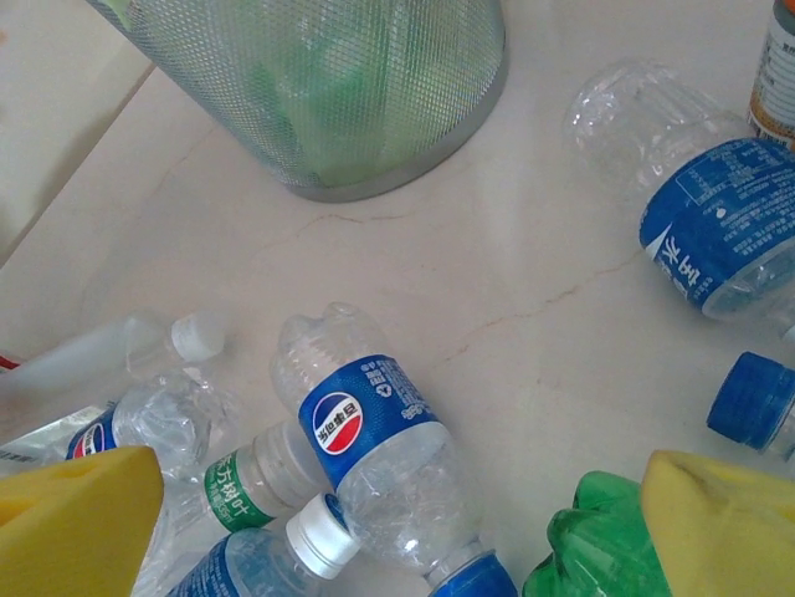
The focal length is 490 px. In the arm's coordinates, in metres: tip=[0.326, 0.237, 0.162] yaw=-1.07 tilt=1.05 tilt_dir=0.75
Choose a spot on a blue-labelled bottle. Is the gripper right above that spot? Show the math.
Blue-labelled bottle: at (395, 472)
Spot straight below the gripper: (534, 535)
Offset right in the image ≈ -0.044 m
Offset up in the image ≈ 0.020 m
Image right, in the arm's axes = (cos(yaw), sin(yaw)) = (cos(-1.07), sin(-1.07)) = (0.480, -0.877)
Image up, in the arm's axes = (-sin(yaw), cos(yaw)) = (0.877, 0.480)
Move = offset right * image right + offset up * image up = -0.044 * (0.480, -0.877) + 0.020 * (0.877, 0.480) = (-0.004, 0.048) m
Goal = tip + move = (0.326, 0.237) + (-0.004, 0.048) = (0.322, 0.285) m
Length of the move = sqrt((-0.004)^2 + 0.048^2) = 0.048 m
Lined up (within 0.02 m)? 0.048 >= 0.02, so no
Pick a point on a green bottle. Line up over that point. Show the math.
Green bottle: at (603, 556)
Spot straight below the gripper: (534, 535)
Offset right in the image ≈ 0.029 m
Offset up in the image ≈ -0.010 m
Image right, in the arm's axes = (cos(yaw), sin(yaw)) = (cos(-1.07), sin(-1.07)) = (0.480, -0.877)
Image up, in the arm's axes = (-sin(yaw), cos(yaw)) = (0.877, 0.480)
Move = offset right * image right + offset up * image up = 0.029 * (0.480, -0.877) + (-0.010) * (0.877, 0.480) = (0.005, -0.030) m
Goal = tip + move = (0.326, 0.237) + (0.005, -0.030) = (0.331, 0.207) m
Length of the move = sqrt(0.005^2 + (-0.030)^2) = 0.030 m
Lined up to begin with (within 0.02 m)? 0.030 >= 0.02, so no
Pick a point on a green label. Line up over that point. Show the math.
Green label: at (232, 506)
Spot straight below the gripper: (534, 535)
Offset right in the image ≈ -0.131 m
Offset up in the image ≈ 0.012 m
Image right, in the arm's axes = (cos(yaw), sin(yaw)) = (cos(-1.07), sin(-1.07)) = (0.480, -0.877)
Image up, in the arm's axes = (-sin(yaw), cos(yaw)) = (0.877, 0.480)
Move = offset right * image right + offset up * image up = -0.131 * (0.480, -0.877) + 0.012 * (0.877, 0.480) = (-0.052, 0.121) m
Goal = tip + move = (0.326, 0.237) + (-0.052, 0.121) = (0.274, 0.358) m
Length of the move = sqrt((-0.052)^2 + 0.121^2) = 0.132 m
Lined up to begin with (within 0.02 m)? 0.132 >= 0.02, so no
